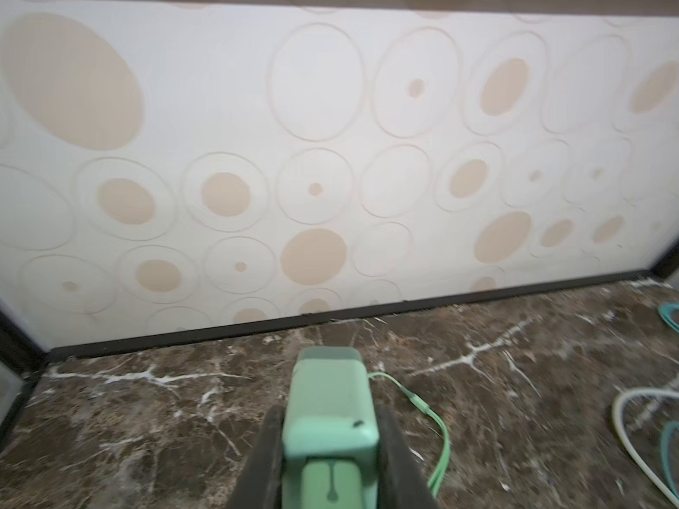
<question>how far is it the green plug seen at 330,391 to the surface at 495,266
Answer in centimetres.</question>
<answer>56.7 cm</answer>
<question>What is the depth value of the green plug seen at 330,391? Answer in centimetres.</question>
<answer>8.5 cm</answer>
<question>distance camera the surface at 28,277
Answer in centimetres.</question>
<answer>35.3 cm</answer>
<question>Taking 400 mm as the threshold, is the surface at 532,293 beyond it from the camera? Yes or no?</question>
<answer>yes</answer>
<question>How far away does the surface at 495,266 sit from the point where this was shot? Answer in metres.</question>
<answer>0.565 m</answer>
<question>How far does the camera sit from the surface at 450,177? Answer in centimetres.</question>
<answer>41.7 cm</answer>
